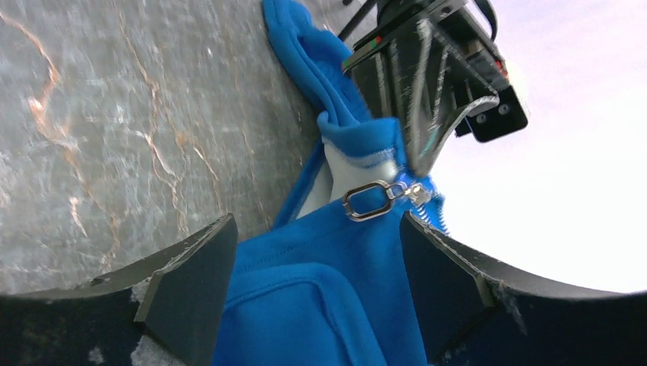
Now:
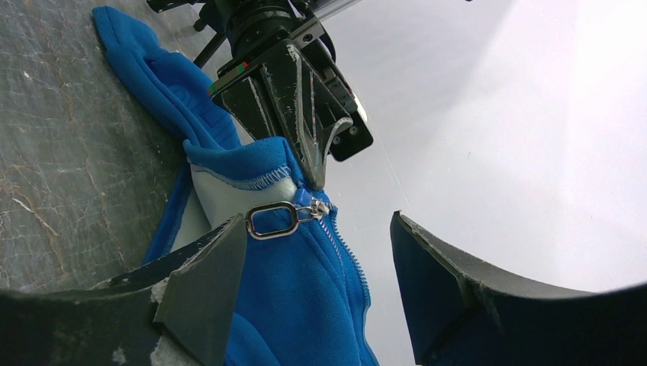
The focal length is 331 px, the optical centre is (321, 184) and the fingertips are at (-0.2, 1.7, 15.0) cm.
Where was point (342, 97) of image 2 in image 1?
[489, 73]
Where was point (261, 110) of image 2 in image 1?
[382, 89]
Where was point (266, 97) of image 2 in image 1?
[390, 75]
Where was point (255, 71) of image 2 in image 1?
[385, 48]
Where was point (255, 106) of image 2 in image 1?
[377, 85]
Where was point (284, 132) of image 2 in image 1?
[400, 113]
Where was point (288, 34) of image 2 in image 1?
[425, 7]
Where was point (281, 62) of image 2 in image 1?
[410, 39]
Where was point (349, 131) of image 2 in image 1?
[497, 110]
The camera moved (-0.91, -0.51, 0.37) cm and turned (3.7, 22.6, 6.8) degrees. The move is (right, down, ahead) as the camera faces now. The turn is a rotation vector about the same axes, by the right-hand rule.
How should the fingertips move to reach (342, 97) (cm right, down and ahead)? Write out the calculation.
In image 1: (489, 73)
Lens distortion: small
Without the rotation = (489, 73) rotated by (-3.7, -22.6, -6.8) degrees = (334, 97)
Parallax in x = 334 - 342 = -8 px, too small to triangulate
Depth ≈ 24.5 cm
Right of the camera = (x - centre x) × depth / focal length = (342 - 321) × 24.5 / 331 = 1.6 cm
Down from the camera = (y - centre y) × depth / focal length = (97 - 184) × 24.5 / 331 = -6.4 cm
Offset = (right, down, depth) - fingertips = (1.6, -6.4, 24.5) - (-0.2, 1.7, 15.0) = (1.8, -8.1, 9.5) cm
Between the fingers? no
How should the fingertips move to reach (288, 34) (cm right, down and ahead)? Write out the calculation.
In image 1: (425, 7)
Lens distortion: too large to triangulate
Depth ≈ 19.6 cm
Right of the camera = (x - centre x) × depth / focal length = (288 - 321) × 19.6 / 331 = -2.0 cm
Down from the camera = (y - centre y) × depth / focal length = (34 - 184) × 19.6 / 331 = -8.9 cm
Offset = (right, down, depth) - fingertips = (-2.0, -8.9, 19.6) - (-0.2, 1.7, 15.0) = (-1.8, -10.6, 4.6) cm
Between the fingers? no
